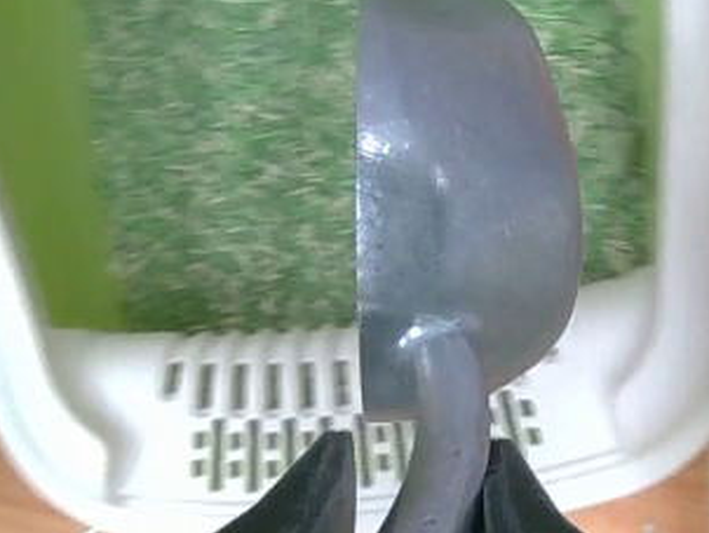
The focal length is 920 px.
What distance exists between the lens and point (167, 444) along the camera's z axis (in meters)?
0.323

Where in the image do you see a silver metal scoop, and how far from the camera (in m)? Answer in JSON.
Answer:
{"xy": [454, 184], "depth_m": 0.142}

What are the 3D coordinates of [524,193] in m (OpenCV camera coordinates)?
(0.027, -0.012, 0.146)

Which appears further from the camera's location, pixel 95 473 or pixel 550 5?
pixel 550 5

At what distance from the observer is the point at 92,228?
411 mm

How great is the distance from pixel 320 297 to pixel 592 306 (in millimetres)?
133

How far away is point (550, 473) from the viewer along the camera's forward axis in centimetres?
30.2

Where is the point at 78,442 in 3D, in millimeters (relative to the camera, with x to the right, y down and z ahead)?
(-94, 61, 320)

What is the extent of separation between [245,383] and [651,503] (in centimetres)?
18.7

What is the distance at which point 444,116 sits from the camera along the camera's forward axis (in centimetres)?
14.5

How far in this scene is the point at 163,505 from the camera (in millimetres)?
326

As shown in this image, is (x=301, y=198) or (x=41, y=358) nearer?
(x=41, y=358)

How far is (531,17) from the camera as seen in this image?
0.388m

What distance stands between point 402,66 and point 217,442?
20.5 centimetres

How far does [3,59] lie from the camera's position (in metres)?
0.376

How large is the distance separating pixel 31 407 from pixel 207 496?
0.067 m

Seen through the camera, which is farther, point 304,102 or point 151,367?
point 304,102

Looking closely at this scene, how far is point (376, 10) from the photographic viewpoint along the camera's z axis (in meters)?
0.158
